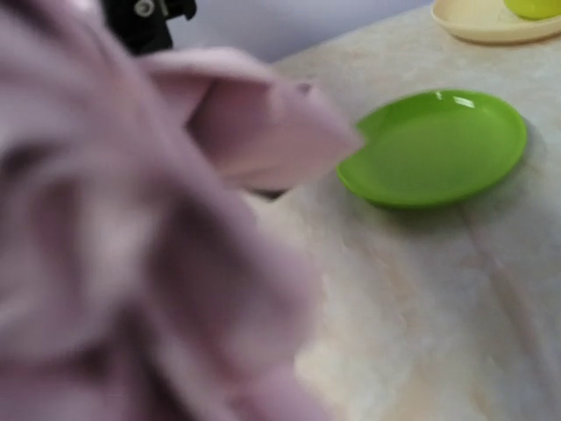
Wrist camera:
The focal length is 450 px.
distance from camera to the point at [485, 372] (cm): 21
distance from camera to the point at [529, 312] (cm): 22
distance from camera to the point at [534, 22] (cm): 44
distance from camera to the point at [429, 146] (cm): 36
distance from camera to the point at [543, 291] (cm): 23
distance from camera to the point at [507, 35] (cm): 42
